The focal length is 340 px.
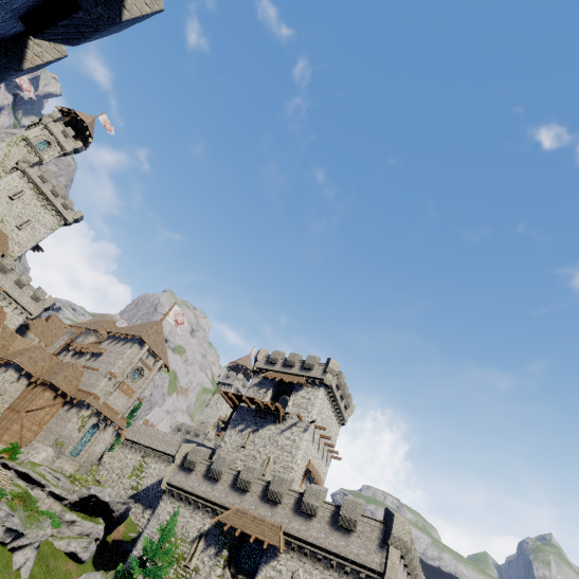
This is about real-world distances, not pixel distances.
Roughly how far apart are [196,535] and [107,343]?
26876 millimetres

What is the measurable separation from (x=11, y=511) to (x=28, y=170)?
49718mm

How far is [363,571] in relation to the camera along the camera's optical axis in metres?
22.3

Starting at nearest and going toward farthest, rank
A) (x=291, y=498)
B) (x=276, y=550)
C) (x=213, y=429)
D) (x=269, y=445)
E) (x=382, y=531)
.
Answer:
(x=382, y=531), (x=276, y=550), (x=291, y=498), (x=269, y=445), (x=213, y=429)

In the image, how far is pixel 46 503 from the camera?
32.3 meters

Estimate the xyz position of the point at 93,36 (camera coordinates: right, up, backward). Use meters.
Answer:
(-3.30, 4.26, -5.75)

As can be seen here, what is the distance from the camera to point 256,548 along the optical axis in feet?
85.6

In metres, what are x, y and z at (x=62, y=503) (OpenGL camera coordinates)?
(-21.99, -20.78, -33.39)

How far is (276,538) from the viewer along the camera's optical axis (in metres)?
24.7

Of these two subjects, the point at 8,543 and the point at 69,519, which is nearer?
the point at 8,543

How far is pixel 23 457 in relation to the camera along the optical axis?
33.5m

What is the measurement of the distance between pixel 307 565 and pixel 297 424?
1444 cm

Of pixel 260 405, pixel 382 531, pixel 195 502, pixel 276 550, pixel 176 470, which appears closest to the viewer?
pixel 382 531

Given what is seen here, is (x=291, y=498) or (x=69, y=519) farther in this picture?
(x=69, y=519)

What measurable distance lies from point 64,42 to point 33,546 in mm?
35223

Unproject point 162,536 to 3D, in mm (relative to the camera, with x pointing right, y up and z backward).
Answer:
(-9174, -17849, -24742)

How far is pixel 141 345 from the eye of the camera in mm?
43653

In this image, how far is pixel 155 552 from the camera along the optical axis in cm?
2351

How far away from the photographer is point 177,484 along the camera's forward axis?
3060 cm

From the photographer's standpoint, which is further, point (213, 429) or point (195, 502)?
point (213, 429)

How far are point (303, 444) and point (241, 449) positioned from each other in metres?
7.00

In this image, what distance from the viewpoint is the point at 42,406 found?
36490mm

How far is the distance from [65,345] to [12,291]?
12.2 m
